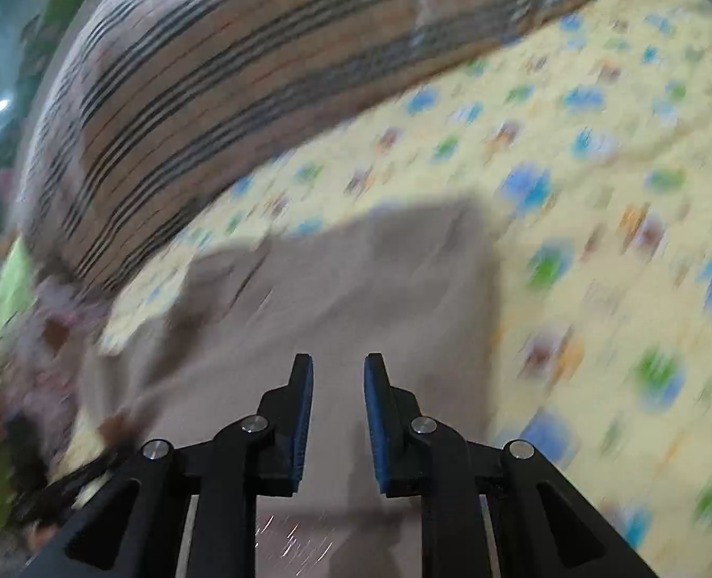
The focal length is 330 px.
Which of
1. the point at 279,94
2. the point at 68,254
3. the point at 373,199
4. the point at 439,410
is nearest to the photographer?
the point at 439,410

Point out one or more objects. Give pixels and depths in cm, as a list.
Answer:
- plaid quilt [233,64]: 27.1 cm
- sweater [366,301]: 20.7 cm
- yellow cartoon-bear sheet [603,195]: 14.5 cm

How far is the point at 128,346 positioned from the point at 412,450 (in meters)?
0.470

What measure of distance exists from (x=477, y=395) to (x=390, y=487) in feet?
0.298

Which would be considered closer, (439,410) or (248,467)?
(248,467)

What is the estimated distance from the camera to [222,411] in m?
0.224

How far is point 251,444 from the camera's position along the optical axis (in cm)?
6.9

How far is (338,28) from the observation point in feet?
0.822

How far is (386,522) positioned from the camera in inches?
5.14

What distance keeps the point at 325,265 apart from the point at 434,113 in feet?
0.584

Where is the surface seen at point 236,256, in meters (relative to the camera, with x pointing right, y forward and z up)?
(-0.124, 0.322, 0.033)

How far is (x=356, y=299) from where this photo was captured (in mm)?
213

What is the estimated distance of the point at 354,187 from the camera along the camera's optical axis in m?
0.293

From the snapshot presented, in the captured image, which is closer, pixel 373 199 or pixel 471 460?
pixel 471 460

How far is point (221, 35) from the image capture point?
0.781ft

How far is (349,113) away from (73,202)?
470mm

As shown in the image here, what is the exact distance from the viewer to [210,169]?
1.239ft

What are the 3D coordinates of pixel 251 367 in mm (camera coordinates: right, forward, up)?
(-79, 234, -60)
